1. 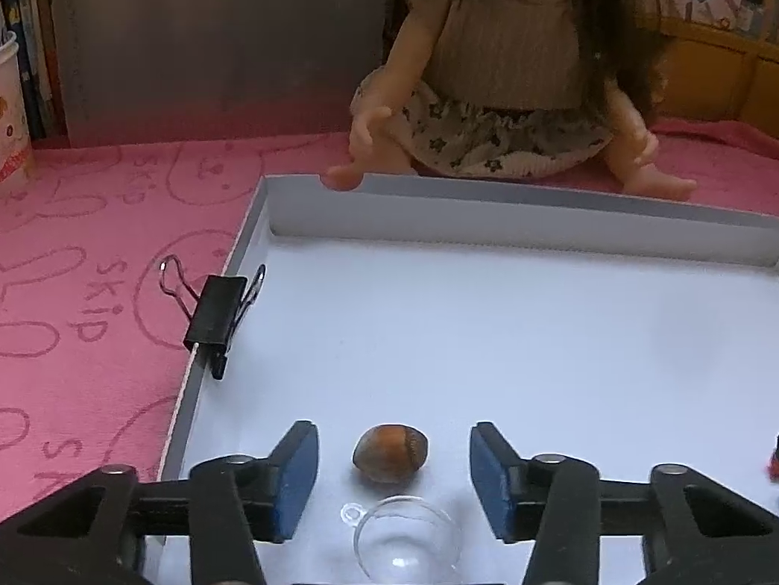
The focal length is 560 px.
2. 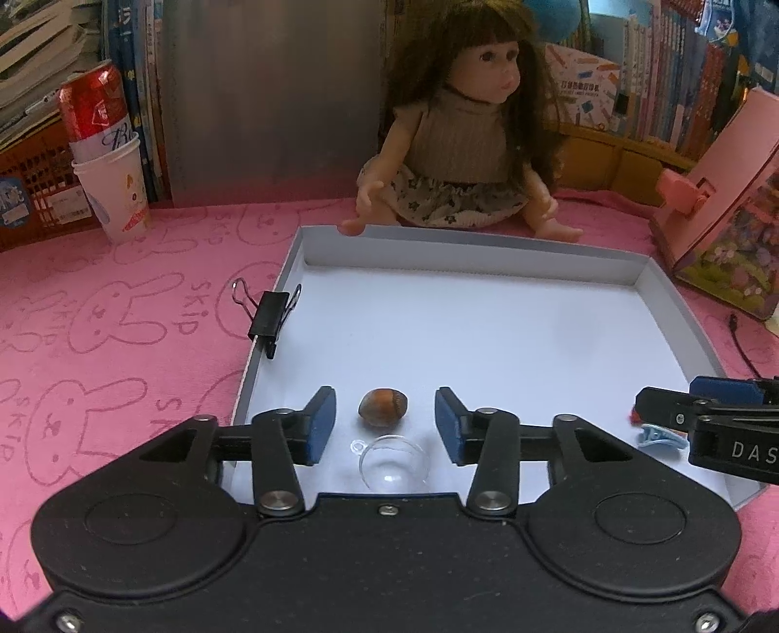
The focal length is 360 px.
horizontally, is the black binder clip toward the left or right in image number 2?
left

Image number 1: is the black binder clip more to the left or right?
left

